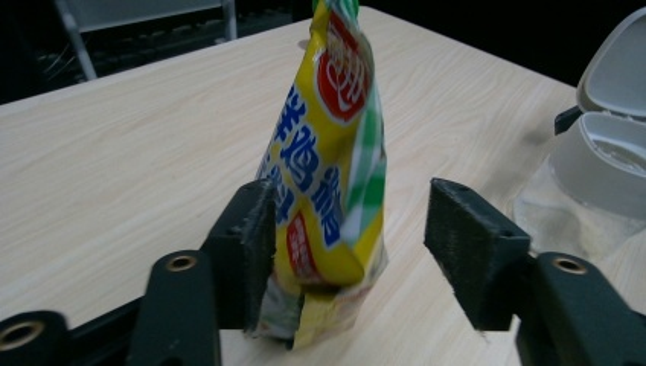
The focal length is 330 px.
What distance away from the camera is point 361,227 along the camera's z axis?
0.355ft

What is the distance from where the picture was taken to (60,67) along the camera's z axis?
165.7 centimetres

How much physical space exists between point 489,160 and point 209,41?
6.825 feet

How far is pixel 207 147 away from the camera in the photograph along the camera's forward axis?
0.33 m

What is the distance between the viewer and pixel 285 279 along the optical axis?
13.9cm

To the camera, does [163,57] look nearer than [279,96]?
No

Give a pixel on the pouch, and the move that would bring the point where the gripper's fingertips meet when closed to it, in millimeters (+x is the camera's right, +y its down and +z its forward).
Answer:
(328, 170), offset (-8, -11, -14)

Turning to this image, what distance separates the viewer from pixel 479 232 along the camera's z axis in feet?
0.25

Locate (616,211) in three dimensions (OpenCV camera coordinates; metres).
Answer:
(0.206, 0.020, 0.231)

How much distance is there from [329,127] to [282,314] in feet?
0.35

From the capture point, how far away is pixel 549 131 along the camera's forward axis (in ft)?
1.42

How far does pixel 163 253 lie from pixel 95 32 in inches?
81.76

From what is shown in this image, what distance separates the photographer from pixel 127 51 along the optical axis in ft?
6.07

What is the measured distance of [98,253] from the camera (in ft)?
0.79

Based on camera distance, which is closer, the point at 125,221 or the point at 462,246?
the point at 462,246

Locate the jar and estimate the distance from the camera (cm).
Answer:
(602,160), 22.1 cm

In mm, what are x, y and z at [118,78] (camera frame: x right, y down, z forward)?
(-252, -128, 403)

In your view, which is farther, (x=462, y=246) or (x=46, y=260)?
(x=46, y=260)

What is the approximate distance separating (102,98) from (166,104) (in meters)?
0.07
